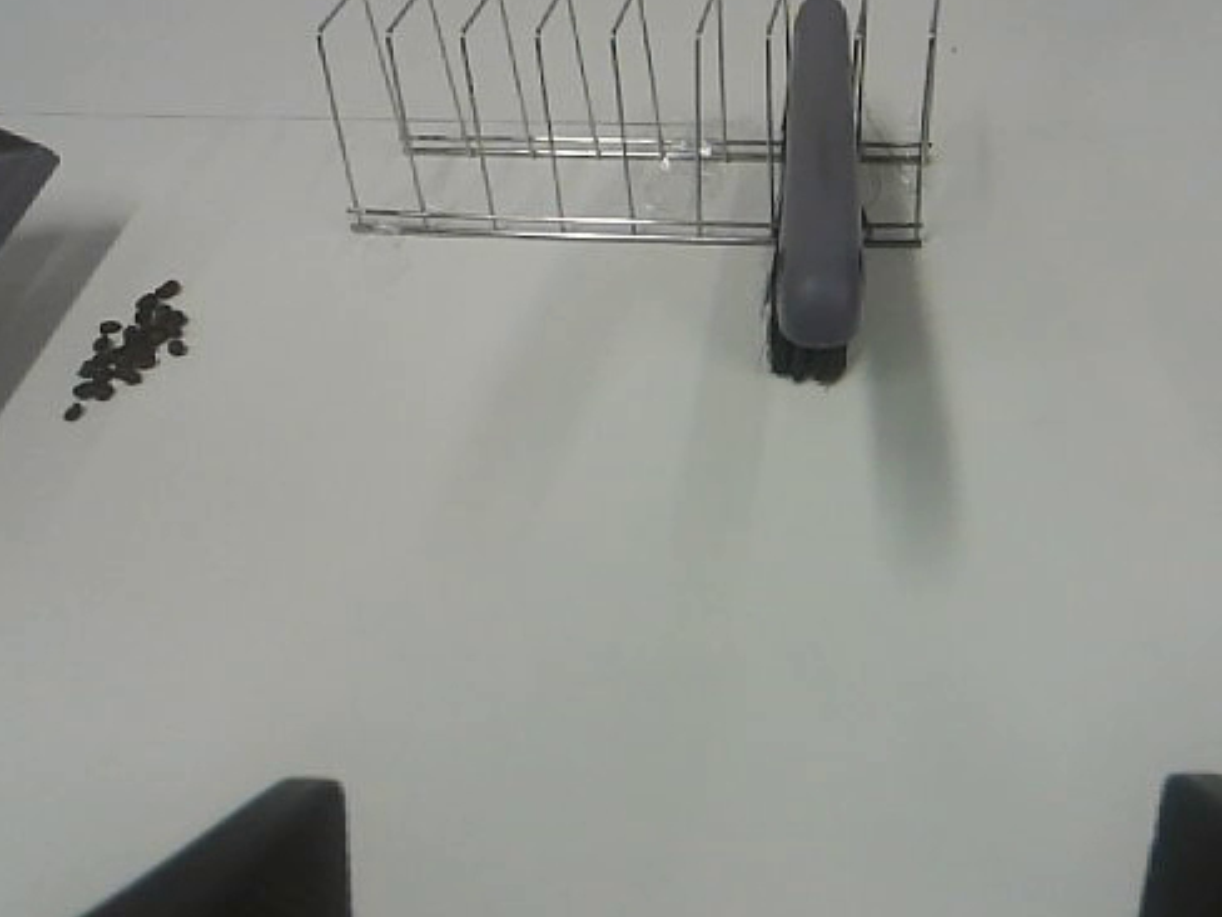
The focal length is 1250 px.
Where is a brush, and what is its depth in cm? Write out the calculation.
Position in the image: (817, 179)
Opposite edges: (780, 185), (860, 191)
Span in pixels = sqrt((860 - 780)^2 + (191 - 185)^2) = 80 px
True span ≈ 3.2 cm
Distance from the camera = focal length * true span / span in pixels = 1250 * 3.2 / 80 = 50.0 cm
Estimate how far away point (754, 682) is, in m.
0.446
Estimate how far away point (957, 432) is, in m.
0.536
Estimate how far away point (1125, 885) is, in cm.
38.6
